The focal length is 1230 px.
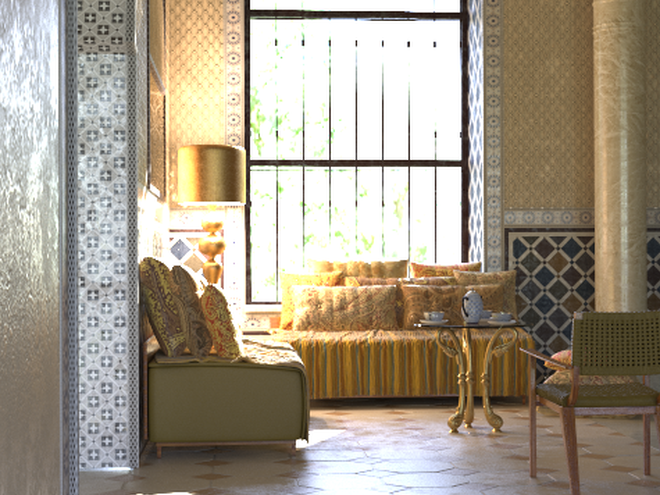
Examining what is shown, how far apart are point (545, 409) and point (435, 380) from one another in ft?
4.47

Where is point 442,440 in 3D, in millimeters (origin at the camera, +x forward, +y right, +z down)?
(10607, 973, 1665)

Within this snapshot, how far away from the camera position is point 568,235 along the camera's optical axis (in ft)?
47.7

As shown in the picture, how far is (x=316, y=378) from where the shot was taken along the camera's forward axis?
42.5ft

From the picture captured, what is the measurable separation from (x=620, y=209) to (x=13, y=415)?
1036 cm

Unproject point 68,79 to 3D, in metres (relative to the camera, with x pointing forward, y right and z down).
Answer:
(5.76, -1.22, -0.78)

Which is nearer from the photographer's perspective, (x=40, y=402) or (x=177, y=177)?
(x=40, y=402)

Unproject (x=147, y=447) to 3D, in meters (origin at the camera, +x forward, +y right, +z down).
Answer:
(10.32, -1.53, 1.67)

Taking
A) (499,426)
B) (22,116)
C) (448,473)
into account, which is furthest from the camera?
(499,426)

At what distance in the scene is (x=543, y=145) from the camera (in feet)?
47.7

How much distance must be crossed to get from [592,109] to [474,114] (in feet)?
4.66

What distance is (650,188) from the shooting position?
48.0 ft

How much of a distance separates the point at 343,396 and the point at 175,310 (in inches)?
143

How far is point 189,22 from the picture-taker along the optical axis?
14262 mm

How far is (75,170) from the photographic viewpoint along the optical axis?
5759mm

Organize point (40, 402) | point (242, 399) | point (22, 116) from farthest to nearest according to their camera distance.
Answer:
point (242, 399) > point (40, 402) > point (22, 116)

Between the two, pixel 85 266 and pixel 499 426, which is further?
pixel 499 426

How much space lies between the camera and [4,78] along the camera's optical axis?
4210 mm

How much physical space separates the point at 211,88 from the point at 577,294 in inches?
194

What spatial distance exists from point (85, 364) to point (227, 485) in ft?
5.02

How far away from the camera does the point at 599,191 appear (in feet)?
45.4

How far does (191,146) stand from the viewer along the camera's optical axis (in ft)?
43.3
